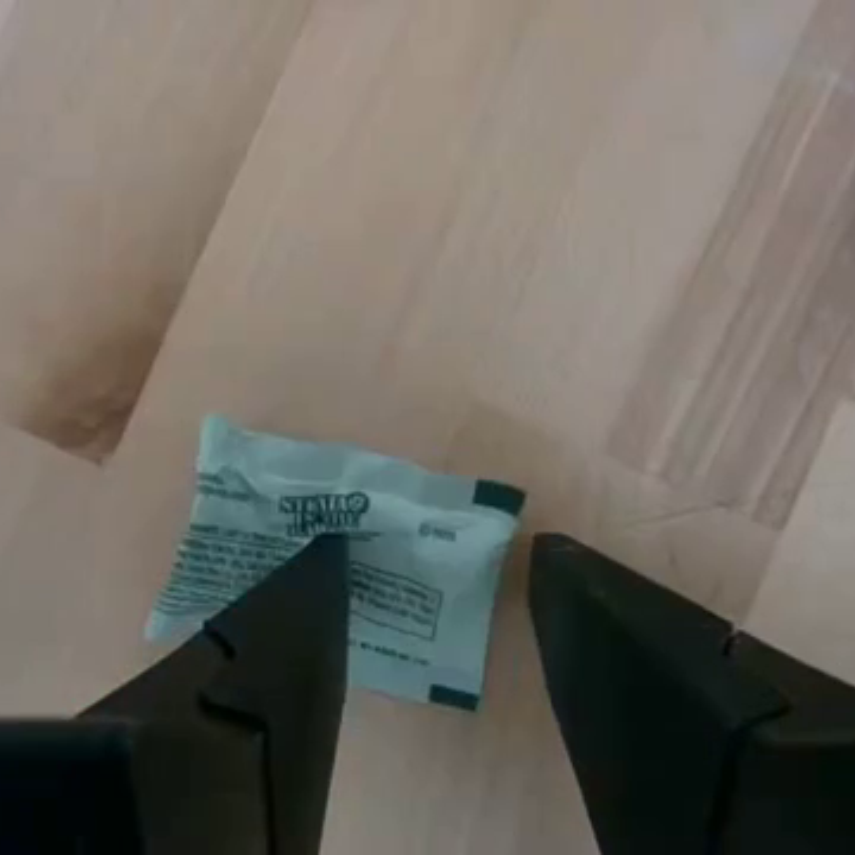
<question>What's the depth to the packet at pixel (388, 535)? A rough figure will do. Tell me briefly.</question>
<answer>11 centimeters, roughly.</answer>
